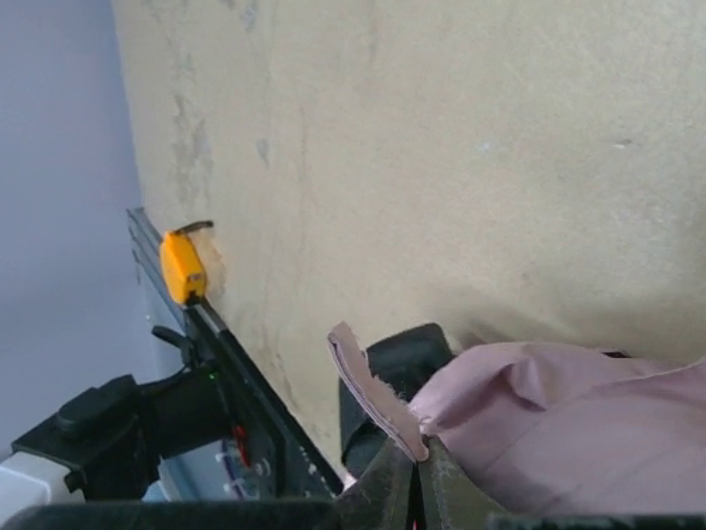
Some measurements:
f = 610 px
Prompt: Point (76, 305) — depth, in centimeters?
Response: About 74.5 cm.

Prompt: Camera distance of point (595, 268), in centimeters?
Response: Its depth is about 16.6 cm.

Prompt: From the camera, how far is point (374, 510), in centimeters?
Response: Point (374, 510) sits about 8.7 cm away.

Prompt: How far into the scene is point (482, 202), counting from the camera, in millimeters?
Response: 202 mm from the camera.

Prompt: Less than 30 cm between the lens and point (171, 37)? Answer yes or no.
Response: no

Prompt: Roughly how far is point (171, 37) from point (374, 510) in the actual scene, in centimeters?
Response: approx 44.8 cm

